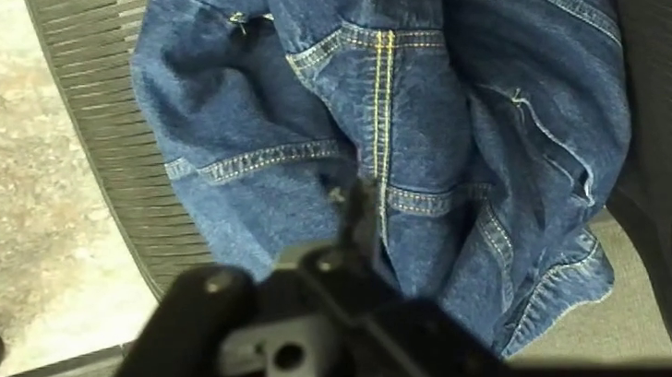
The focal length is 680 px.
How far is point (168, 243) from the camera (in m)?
0.639
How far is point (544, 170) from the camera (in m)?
0.468
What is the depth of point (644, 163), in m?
0.498
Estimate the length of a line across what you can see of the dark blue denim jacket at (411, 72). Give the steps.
Real span ~ 33.9 cm
Opposite edges: (131, 72), (626, 72)
Apparent span = 626 - 131 = 495 px
